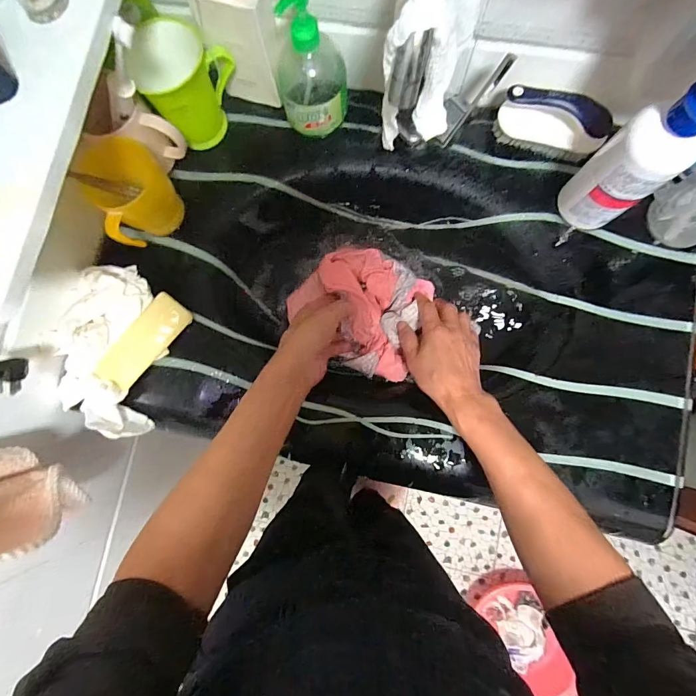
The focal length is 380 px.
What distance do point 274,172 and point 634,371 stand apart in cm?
54.3

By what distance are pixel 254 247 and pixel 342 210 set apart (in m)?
0.143

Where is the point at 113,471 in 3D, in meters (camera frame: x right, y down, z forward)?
(-0.409, 0.215, 0.640)

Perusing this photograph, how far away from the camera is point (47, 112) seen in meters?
0.334

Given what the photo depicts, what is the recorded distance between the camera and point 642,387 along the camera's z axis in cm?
47.5

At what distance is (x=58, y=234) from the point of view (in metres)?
0.457

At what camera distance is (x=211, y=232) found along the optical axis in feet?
1.733

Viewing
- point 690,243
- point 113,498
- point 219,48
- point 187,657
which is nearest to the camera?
point 187,657

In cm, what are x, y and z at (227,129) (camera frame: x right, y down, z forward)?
(-17.4, -31.5, 53.3)

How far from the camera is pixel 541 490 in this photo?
35.0 centimetres

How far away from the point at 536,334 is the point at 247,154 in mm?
467

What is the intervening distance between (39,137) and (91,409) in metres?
0.296

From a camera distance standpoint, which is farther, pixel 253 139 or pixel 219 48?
pixel 253 139

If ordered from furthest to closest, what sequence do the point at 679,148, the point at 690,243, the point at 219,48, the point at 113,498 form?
the point at 113,498
the point at 690,243
the point at 219,48
the point at 679,148

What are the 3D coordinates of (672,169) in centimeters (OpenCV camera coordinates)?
(31.5, -17.4, 37.8)

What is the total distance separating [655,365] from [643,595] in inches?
11.14

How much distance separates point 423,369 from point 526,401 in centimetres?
14.3

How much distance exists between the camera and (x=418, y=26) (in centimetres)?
26.9

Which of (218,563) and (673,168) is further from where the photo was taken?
(673,168)

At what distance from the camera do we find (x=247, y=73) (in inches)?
19.01

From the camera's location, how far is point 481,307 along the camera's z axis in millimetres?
514

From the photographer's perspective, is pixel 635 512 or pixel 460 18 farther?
pixel 635 512

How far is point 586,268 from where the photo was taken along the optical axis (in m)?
0.498
